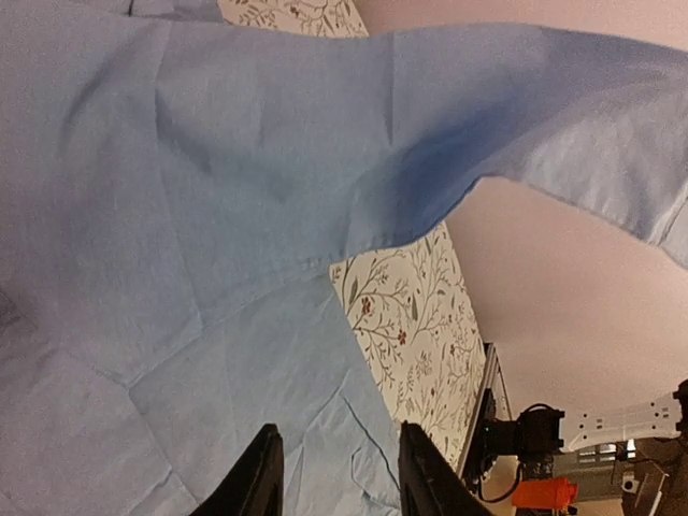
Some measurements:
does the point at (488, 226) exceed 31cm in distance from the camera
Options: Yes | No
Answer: Yes
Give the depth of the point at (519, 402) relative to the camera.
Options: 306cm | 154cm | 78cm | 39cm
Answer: 78cm
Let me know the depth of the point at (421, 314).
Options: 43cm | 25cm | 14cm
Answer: 43cm
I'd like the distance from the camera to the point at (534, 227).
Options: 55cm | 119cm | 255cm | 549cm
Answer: 55cm
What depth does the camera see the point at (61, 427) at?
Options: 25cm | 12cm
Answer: 12cm
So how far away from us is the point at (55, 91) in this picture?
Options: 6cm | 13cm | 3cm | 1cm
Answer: 13cm
